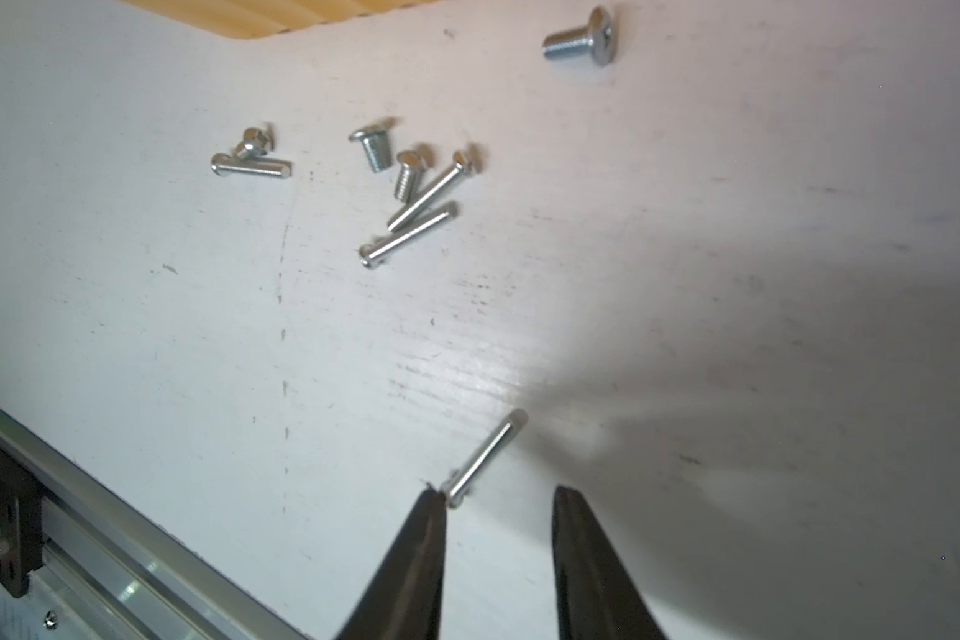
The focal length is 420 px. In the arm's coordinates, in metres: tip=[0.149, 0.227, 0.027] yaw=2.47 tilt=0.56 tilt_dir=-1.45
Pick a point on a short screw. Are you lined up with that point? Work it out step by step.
Short screw: pixel (582, 36)
Spot straight below the gripper: (527, 461)
Offset right in the picture ≈ 0.015 m
Offset up in the picture ≈ 0.102 m
Picture right, in the arm's axes = (cos(yaw), sin(yaw)) = (cos(2.47), sin(2.47)) = (-0.783, 0.622)
Picture up, in the arm's axes = (-sin(yaw), cos(yaw)) = (-0.622, -0.783)
Move = offset right × picture right + offset up × picture up = 0.015 × (-0.783, 0.622) + 0.102 × (-0.622, -0.783) = (-0.075, -0.071) m
Goal = tip + move = (0.149, 0.227) + (-0.075, -0.071) = (0.074, 0.156) m
Length of the move = √((-0.075)² + (-0.071)²) = 0.103 m
Lined up (within 0.02 m)? 0.103 ≥ 0.02, so no
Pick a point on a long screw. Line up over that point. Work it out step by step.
Long screw: pixel (484, 458)
Spot straight below the gripper: (527, 461)
Offset right in the picture ≈ -0.014 m
Offset up in the picture ≈ -0.002 m
Picture right, in the arm's axes = (cos(yaw), sin(yaw)) = (cos(2.47), sin(2.47)) = (-0.783, 0.622)
Picture up, in the arm's axes = (-sin(yaw), cos(yaw)) = (-0.622, -0.783)
Move = offset right × picture right + offset up × picture up = -0.014 × (-0.783, 0.622) + (-0.002) × (-0.622, -0.783) = (0.012, -0.007) m
Goal = tip + move = (0.149, 0.227) + (0.012, -0.007) = (0.161, 0.220) m
Length of the move = √(0.012² + (-0.007)²) = 0.014 m
Lined up already (within 0.02 m)? 0.014 < 0.02, so yes
